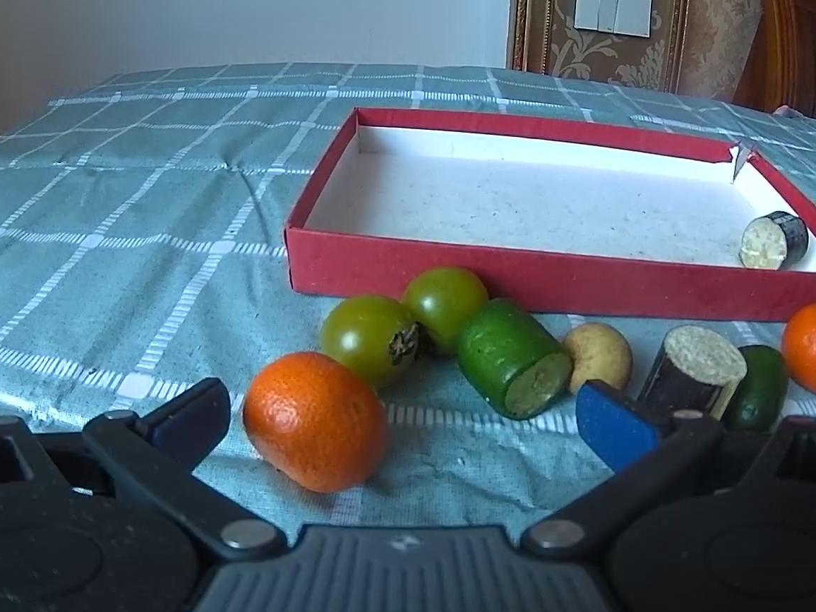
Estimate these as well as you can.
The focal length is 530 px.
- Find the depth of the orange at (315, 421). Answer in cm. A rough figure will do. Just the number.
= 13
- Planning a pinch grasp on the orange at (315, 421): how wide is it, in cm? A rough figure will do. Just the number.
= 4
